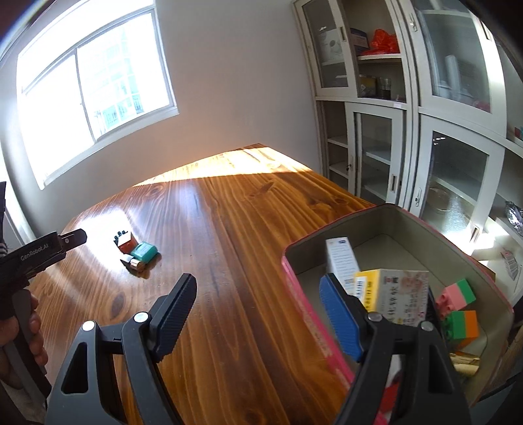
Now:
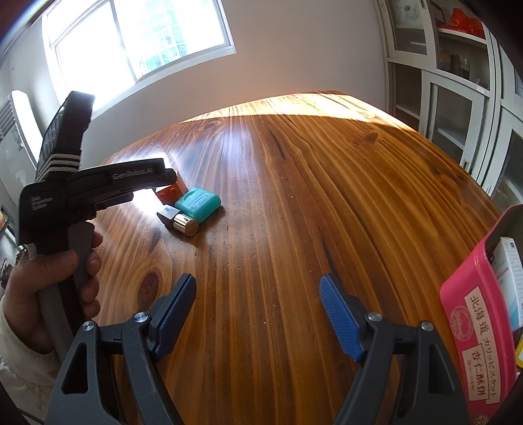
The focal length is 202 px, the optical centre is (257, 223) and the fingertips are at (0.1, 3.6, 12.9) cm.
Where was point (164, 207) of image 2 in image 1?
[124, 255]
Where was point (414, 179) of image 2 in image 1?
[287, 214]
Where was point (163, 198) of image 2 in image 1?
[123, 249]
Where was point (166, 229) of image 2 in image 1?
[126, 269]
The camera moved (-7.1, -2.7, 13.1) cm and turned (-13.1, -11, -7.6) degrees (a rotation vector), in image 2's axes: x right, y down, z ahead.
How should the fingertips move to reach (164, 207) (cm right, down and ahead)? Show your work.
In image 1: (124, 255)
Lens distortion: too large to triangulate
Depth: about 21.9 cm
Right of the camera: about -10.8 cm
Down from the camera: about -1.9 cm
From the fingertips = (right, down, depth) - fingertips = (-10.8, -1.9, 21.9) - (0.1, 3.6, 12.9) = (-10.9, -5.5, 9.0) cm
Would closing now pinch that exact spot? no
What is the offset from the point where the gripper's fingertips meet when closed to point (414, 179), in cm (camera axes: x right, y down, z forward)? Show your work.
In image 1: (287, 214)
Lens distortion: too large to triangulate
Depth: about 19.1 cm
Right of the camera: about 19.6 cm
Down from the camera: about -5.5 cm
From the fingertips = (right, down, depth) - fingertips = (19.6, -5.5, 19.1) - (0.1, 3.6, 12.9) = (19.5, -9.1, 6.2) cm
Would closing now pinch that exact spot? no
